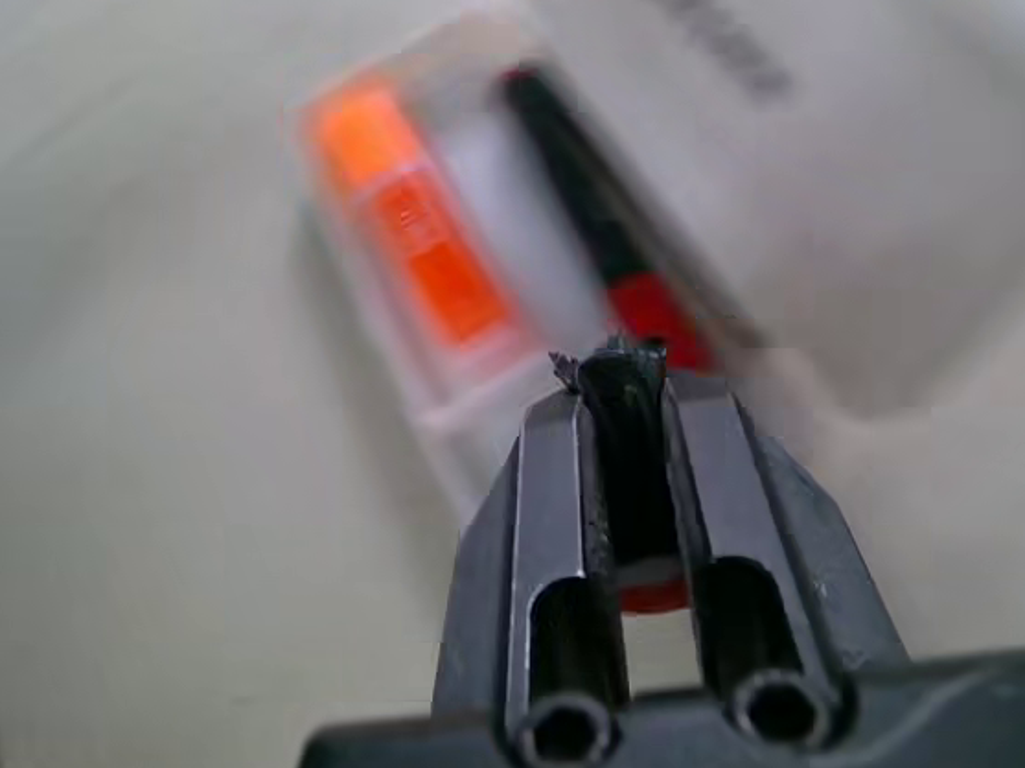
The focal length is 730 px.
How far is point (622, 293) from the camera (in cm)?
19.2
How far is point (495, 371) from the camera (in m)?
0.200
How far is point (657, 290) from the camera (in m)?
0.192
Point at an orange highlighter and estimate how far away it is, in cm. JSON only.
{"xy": [391, 192], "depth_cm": 22.2}
